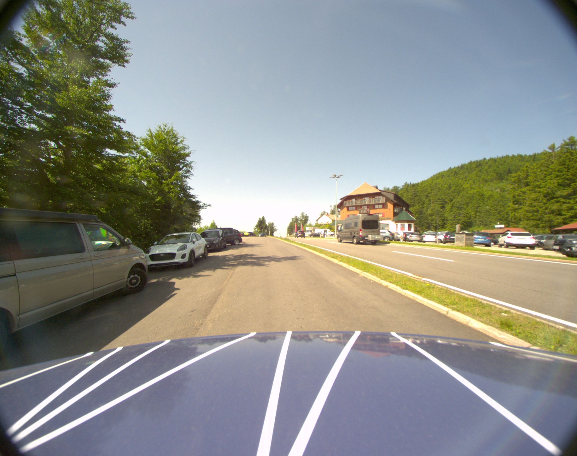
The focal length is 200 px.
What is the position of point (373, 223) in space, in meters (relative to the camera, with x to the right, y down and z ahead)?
(7.03, -0.57, 16.93)

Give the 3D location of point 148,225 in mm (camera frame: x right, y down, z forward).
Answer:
(-8761, -300, 12567)

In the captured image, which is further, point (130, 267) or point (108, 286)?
point (130, 267)

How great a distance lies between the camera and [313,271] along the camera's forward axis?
7.65 m

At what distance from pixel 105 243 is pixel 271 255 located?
817 cm

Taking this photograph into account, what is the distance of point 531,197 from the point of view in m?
41.5

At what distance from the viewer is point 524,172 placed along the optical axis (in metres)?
48.3

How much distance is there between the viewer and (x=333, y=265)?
8.52m

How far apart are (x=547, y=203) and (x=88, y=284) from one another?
66530 mm

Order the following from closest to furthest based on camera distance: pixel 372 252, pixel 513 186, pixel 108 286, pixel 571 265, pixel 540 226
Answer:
pixel 108 286 < pixel 571 265 < pixel 372 252 < pixel 540 226 < pixel 513 186

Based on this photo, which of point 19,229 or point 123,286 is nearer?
point 19,229

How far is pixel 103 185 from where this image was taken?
871cm

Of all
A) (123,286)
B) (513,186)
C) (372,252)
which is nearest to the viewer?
(123,286)

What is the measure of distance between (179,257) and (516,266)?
1310 centimetres

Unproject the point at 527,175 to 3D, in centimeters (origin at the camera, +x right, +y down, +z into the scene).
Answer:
(5727, -1316, 4884)

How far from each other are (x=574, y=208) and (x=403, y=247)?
4904 cm

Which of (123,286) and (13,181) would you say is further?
(13,181)

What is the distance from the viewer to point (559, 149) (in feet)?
132

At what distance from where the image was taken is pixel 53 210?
706cm

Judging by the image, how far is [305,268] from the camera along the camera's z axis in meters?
8.11

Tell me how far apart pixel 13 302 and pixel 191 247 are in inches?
254

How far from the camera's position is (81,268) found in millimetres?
3782

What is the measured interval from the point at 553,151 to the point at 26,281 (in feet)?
240
